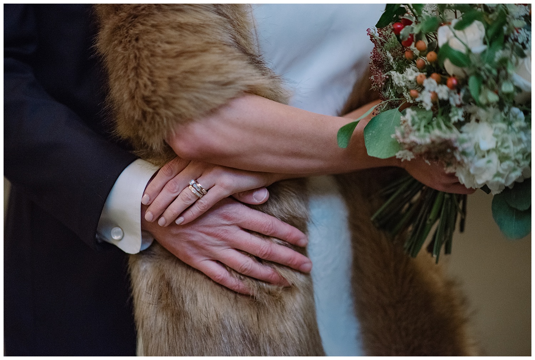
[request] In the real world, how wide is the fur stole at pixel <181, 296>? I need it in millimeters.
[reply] about 358 mm
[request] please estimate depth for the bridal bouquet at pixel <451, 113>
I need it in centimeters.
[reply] about 41.3 cm
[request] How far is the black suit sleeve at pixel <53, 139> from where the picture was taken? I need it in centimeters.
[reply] about 50.0 cm
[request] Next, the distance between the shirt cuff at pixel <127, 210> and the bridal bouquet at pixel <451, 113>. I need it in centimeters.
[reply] about 35.8 cm
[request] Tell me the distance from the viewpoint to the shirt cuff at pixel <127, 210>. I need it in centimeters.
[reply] about 51.4 cm
